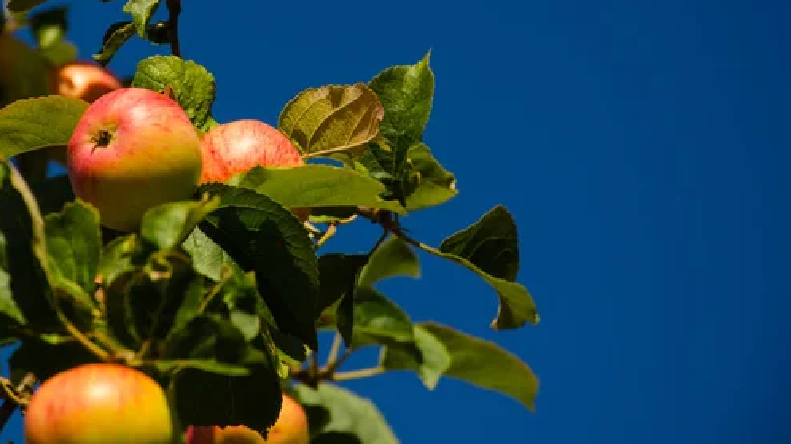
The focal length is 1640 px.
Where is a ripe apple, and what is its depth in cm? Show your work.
Pixel: (132, 155)
Edges: (99, 210), (171, 99)
Size in pixels = sqrt((171 - 99)^2 + (210 - 99)^2) = 132 px
Actual size: about 6.1 cm
Distance from the camera = focal length * actual size / size in pixels = 1640 * 6.1 / 132 = 75.8 cm
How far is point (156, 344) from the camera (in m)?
0.693
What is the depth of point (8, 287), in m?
0.695
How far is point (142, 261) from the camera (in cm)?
69.4
